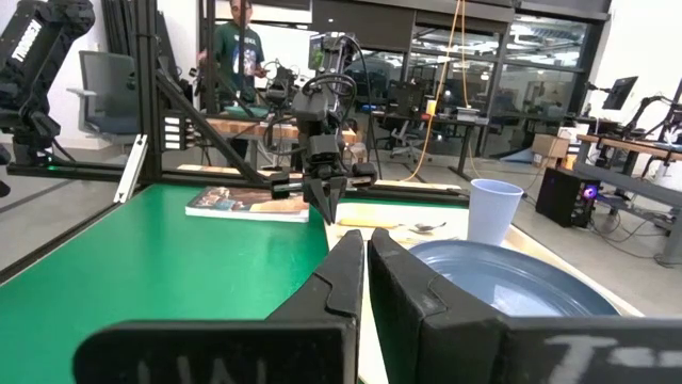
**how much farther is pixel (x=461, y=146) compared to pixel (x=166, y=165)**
Approx. 3.97 m

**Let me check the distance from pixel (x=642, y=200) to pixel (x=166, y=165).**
Approx. 4.17 m

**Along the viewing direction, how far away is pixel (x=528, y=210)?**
Approx. 3.46 m

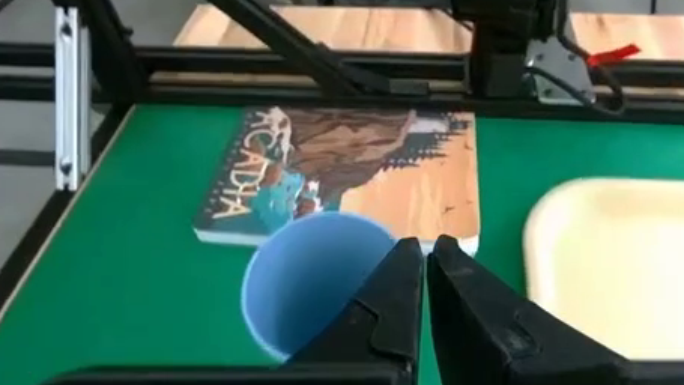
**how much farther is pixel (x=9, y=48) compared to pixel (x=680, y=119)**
Approx. 0.15 m

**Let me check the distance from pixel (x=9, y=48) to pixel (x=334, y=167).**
Approx. 0.40 m

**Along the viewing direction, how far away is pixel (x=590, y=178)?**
Approx. 0.38 m

